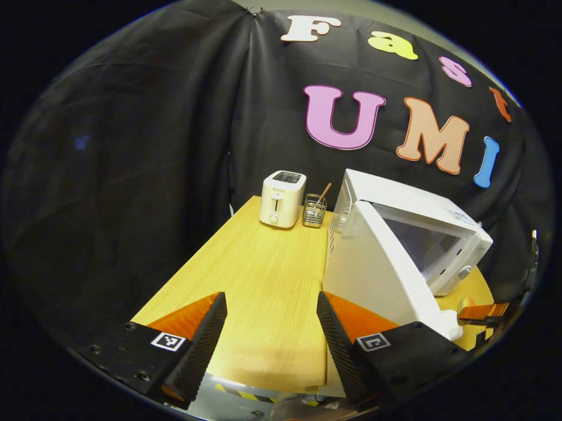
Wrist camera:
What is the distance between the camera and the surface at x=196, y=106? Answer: Around 0.488 m.
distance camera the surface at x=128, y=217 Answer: Around 0.350 m.
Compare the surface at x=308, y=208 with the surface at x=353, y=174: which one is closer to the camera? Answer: The surface at x=353, y=174.
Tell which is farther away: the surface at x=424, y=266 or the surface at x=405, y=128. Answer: The surface at x=405, y=128.
